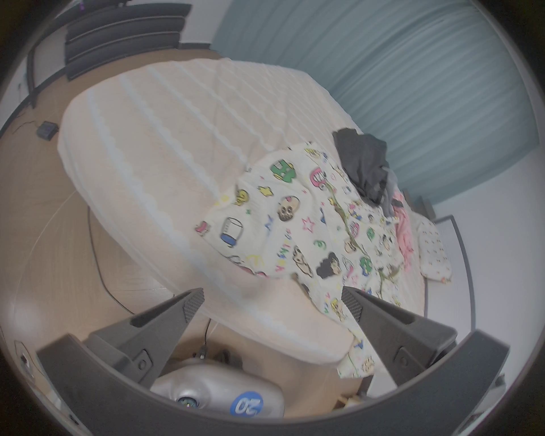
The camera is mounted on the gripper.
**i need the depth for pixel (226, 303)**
It's about 6.1 inches away.

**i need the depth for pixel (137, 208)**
It's about 5.3 inches away.

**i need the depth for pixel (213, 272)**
It's about 6.3 inches away.

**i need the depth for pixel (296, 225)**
It's about 9.5 inches away.

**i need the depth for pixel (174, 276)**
It's about 5.4 inches away.

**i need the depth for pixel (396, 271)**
It's about 15.8 inches away.

